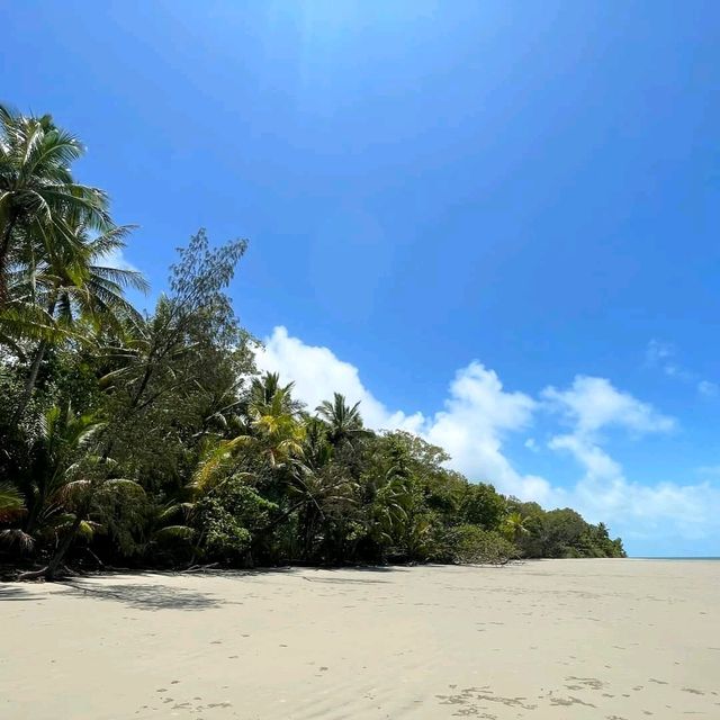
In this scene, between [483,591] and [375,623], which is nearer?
[375,623]

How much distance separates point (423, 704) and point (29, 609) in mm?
7931

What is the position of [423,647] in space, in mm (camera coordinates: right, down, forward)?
(903, 4082, 7977)

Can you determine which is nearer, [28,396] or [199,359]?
[199,359]

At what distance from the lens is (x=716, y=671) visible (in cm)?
737

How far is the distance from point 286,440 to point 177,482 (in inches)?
260

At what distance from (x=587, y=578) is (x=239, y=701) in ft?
96.3

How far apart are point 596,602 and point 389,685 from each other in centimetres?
1299

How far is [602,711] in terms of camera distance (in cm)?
509

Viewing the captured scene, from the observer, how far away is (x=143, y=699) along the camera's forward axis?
4.75 m

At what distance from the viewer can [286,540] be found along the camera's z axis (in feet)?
93.6

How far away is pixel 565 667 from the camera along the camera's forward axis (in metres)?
6.95

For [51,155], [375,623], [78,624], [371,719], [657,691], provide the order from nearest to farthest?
1. [371,719]
2. [657,691]
3. [78,624]
4. [375,623]
5. [51,155]

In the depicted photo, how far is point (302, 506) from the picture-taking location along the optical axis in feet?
101

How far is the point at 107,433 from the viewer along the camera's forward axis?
14.0 metres

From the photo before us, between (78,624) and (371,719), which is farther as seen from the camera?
(78,624)

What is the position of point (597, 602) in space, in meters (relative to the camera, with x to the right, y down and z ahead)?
(6.91, 7.04, 16.31)

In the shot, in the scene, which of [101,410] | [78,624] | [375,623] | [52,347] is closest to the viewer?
[78,624]

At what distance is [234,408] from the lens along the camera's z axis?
29.9 m

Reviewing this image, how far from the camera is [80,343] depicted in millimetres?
20594

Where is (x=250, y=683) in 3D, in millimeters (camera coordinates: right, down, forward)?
(-1067, 3145, 5461)

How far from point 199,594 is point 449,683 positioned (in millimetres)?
9708

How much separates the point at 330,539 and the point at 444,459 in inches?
619
